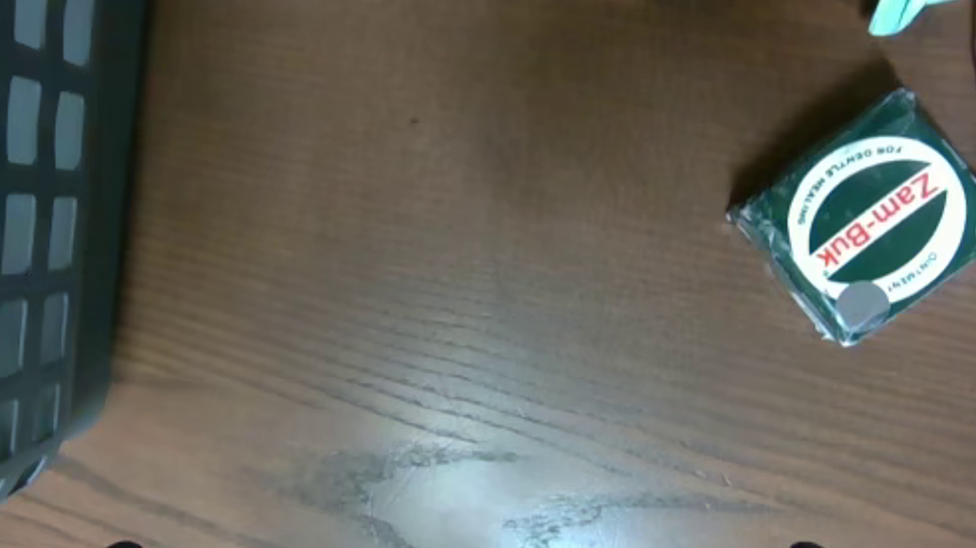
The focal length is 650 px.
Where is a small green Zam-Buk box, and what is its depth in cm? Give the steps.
Pixel: (877, 217)
Endpoints: (817, 149), (924, 295)
Apparent span = √((924 − 817)² + (295 − 149)²) = 181 px
Actual span ≈ 6.1 cm
Distance from the camera = focal length × actual span ÷ apparent span = 650 × 6.1 ÷ 181 = 21.9 cm
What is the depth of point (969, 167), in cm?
22.8
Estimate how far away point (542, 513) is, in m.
0.279
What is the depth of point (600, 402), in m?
0.266
